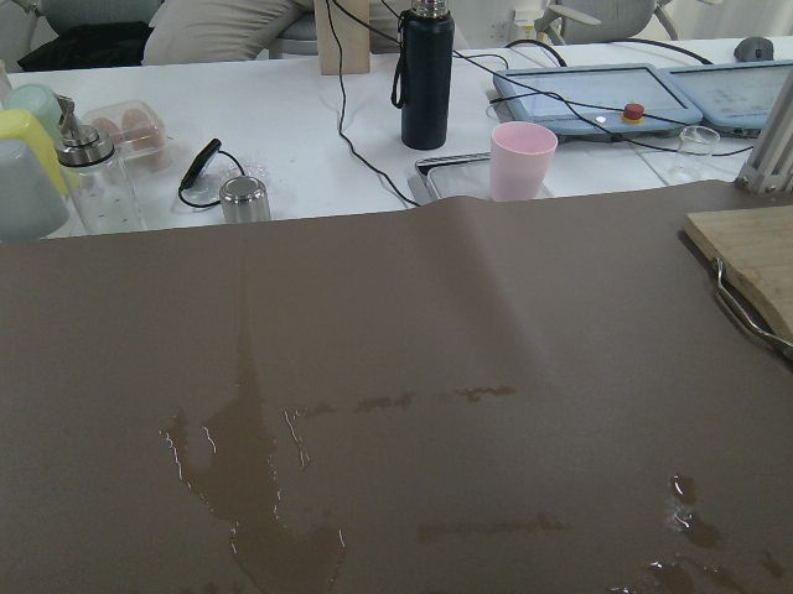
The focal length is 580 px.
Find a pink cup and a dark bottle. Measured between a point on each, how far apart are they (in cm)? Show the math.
Pink cup: pixel (522, 145), depth ≈ 67.1 cm
Dark bottle: pixel (428, 25), depth ≈ 76.7 cm
Difference across the image ≈ 21.3 cm
Depth difference = 76.7 - 67.1 = 9.6 cm
Total distance = √(difference across the image² + depth difference²) = √(21.3² + 9.6²) = 23.4 cm
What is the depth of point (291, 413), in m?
0.407
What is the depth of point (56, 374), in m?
0.430
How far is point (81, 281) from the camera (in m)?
0.504
